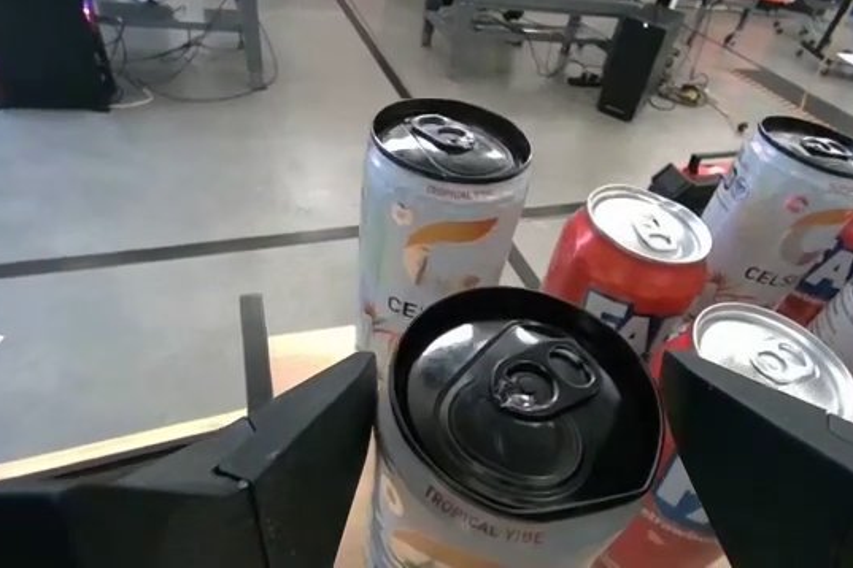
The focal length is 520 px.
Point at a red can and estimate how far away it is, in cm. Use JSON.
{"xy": [632, 257], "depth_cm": 20.3}
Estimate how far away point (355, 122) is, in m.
2.603
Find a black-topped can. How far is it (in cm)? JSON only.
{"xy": [512, 418], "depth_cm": 8.5}
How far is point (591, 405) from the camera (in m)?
0.090
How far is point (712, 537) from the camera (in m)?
0.180
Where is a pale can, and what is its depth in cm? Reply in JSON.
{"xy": [439, 211], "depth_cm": 15.7}
